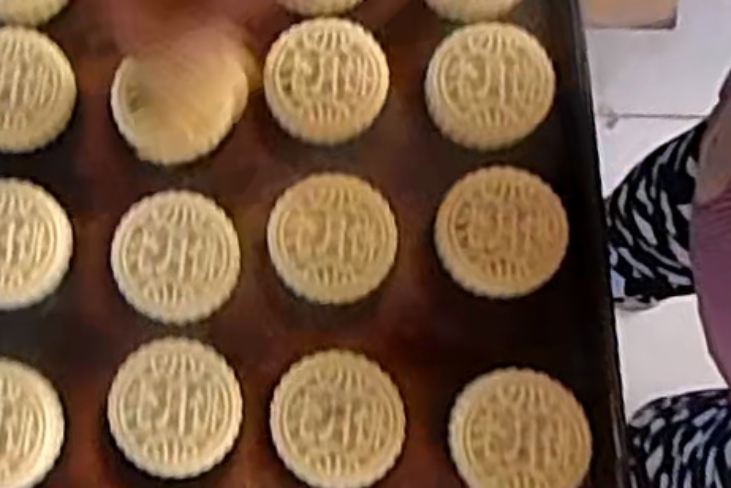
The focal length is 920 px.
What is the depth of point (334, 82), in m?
0.538
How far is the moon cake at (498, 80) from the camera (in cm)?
53.9
